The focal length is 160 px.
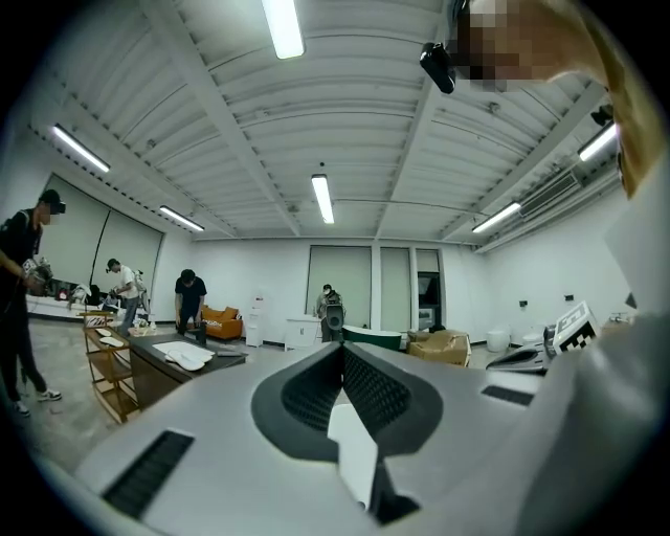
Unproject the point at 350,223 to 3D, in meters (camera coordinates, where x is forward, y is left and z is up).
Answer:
(3.328, -0.255, 0.908)

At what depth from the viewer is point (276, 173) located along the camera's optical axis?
1.943 meters

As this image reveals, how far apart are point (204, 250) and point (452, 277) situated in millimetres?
6730

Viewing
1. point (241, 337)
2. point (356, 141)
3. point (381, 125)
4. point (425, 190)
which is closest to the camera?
point (381, 125)

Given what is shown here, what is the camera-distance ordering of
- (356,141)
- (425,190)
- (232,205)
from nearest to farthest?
(356,141) < (425,190) < (232,205)

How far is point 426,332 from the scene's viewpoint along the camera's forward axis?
106.41 inches

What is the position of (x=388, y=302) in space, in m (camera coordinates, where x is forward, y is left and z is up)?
(3.467, -1.153, -0.832)

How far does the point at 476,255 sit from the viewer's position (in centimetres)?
350.1

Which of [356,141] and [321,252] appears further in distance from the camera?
[321,252]

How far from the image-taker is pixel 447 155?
1.459m

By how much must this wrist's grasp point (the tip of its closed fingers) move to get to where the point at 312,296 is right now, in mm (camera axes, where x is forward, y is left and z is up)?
(3438, 597, -661)

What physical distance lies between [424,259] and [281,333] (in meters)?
3.851

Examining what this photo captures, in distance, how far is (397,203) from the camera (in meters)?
2.201

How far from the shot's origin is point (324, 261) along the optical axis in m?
3.752

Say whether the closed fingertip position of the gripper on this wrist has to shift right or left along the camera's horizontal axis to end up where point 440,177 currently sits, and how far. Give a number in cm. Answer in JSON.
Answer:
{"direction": "right", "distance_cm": 142.4}

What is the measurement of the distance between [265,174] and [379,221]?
7.336 ft

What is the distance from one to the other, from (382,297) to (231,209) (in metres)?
3.749

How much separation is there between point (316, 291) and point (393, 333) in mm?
1877

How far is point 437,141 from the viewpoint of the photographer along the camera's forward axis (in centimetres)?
131.9

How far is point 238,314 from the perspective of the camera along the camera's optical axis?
337.9 centimetres

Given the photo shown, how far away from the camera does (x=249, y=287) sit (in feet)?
11.630

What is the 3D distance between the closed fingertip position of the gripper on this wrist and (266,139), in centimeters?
211.6

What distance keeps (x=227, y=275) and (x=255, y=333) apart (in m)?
1.720

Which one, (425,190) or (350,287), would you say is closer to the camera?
(425,190)

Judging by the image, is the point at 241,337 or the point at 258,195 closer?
the point at 258,195

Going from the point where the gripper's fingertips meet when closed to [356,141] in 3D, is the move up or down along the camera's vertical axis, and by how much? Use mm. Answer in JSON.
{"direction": "up", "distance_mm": 1417}

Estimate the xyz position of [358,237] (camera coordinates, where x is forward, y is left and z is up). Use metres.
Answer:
(3.573, -0.464, 0.655)
